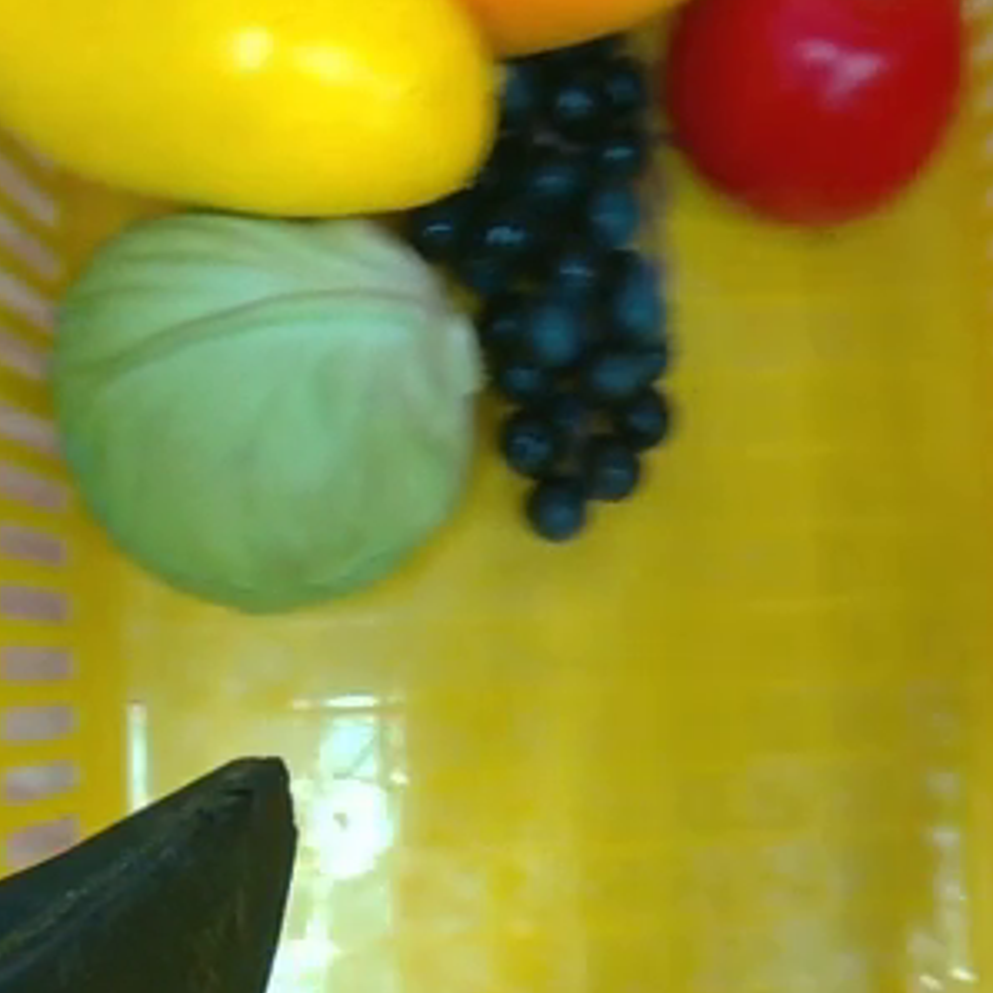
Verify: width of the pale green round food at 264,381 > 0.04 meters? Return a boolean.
True
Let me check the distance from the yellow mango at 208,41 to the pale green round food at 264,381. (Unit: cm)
About 6.9 centimeters.
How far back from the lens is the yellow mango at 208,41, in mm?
About 263 millimeters.
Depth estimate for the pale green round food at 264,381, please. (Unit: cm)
About 28.4 centimeters.
